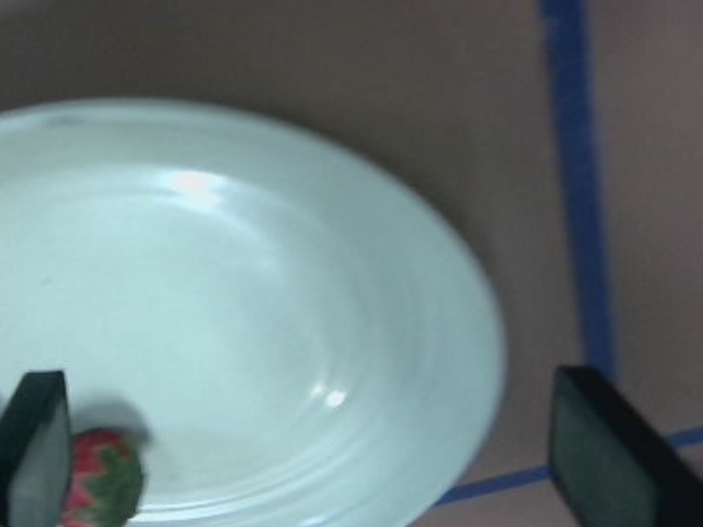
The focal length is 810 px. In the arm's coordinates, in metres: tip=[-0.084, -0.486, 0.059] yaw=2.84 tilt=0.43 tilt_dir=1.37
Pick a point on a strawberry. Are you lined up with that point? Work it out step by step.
Strawberry: pixel (106, 474)
Going straight down, the gripper lands at: (288, 226)
Offset right in the image ≈ -0.055 m
Offset up in the image ≈ -0.080 m
Image right, in the arm's axes = (cos(yaw), sin(yaw)) = (cos(2.84), sin(2.84)) = (-0.955, 0.297)
Image up, in the arm's axes = (-sin(yaw), cos(yaw)) = (-0.297, -0.955)
Move = offset right · image right + offset up · image up = -0.055 · (-0.955, 0.297) + (-0.080) · (-0.297, -0.955) = (0.076, 0.060) m
Target = tip + move = (-0.084, -0.486) + (0.076, 0.060) = (-0.008, -0.426) m
Distance to move = √(0.076² + 0.060²) = 0.097 m
Lined up (within 0.02 m)? 0.097 ≥ 0.02, so no
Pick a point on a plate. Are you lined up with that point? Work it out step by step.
Plate: pixel (249, 300)
Going straight down, the gripper lands at: (288, 226)
Offset right in the image ≈ -0.011 m
Offset up in the image ≈ -0.028 m
Image right, in the arm's axes = (cos(yaw), sin(yaw)) = (cos(2.84), sin(2.84)) = (-0.955, 0.297)
Image up, in the arm's axes = (-sin(yaw), cos(yaw)) = (-0.297, -0.955)
Move = offset right · image right + offset up · image up = -0.011 · (-0.955, 0.297) + (-0.028) · (-0.297, -0.955) = (0.019, 0.023) m
Target = tip + move = (-0.084, -0.486) + (0.019, 0.023) = (-0.065, -0.463) m
Distance to move = √(0.019² + 0.023²) = 0.030 m
Lined up (within 0.02 m)? 0.030 ≥ 0.02, so no
